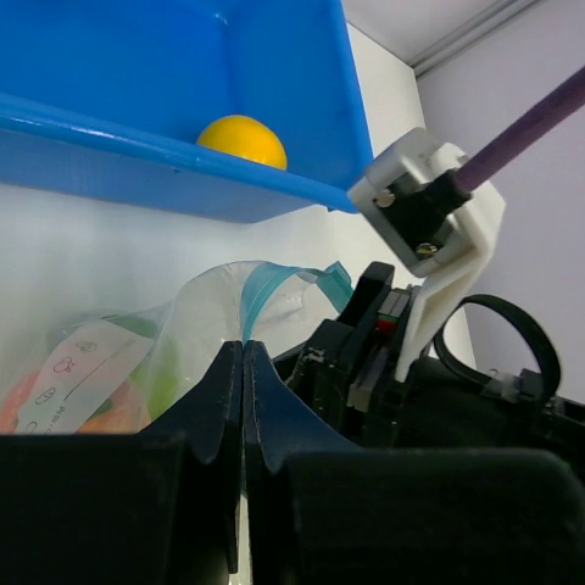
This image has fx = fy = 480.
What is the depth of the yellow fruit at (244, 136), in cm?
41.1
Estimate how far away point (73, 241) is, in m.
0.353
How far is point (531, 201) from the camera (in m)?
0.705
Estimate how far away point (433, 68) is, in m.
0.846
